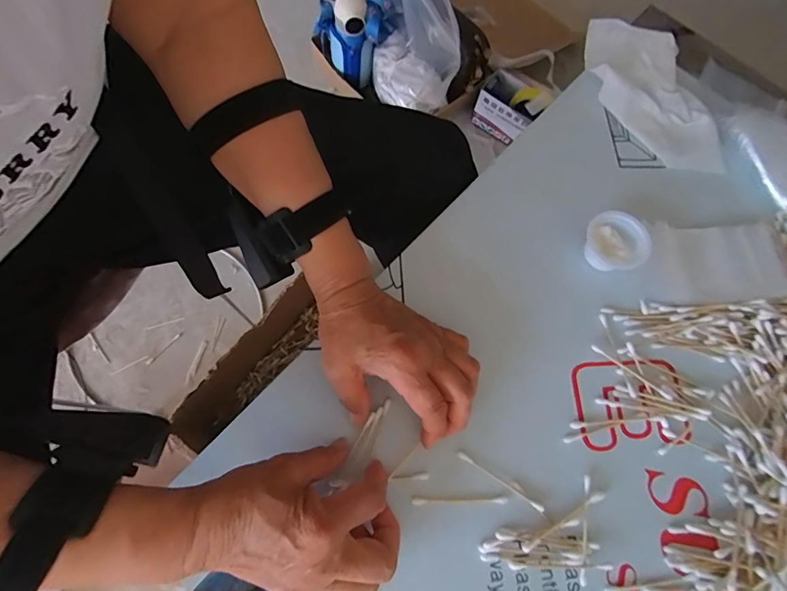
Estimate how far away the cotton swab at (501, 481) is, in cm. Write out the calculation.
Opposite edges: (459, 450), (545, 510)
Real size ≈ 7.9 cm
Apparent size = √((545 − 459)² + (510 − 450)²) = 105 px
Focal length ≈ 430 px
Depth = focal length × real size / apparent size = 430 × 7.9 / 105 = 32.4 cm
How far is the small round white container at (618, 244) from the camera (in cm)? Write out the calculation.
Opposite edges: (584, 242), (652, 242)
Real size ≈ 5.9 cm
Apparent size = 652 − 584 = 68 px
Depth = focal length × real size / apparent size = 430 × 5.9 / 68 = 37.3 cm
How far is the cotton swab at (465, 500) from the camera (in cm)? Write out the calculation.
Opposite edges: (411, 501), (508, 499)
Real size ≈ 7.2 cm
Apparent size = √((508 − 411)² + (501 − 499)²) = 97 px
Depth = focal length × real size / apparent size = 430 × 7.2 / 97 = 31.9 cm
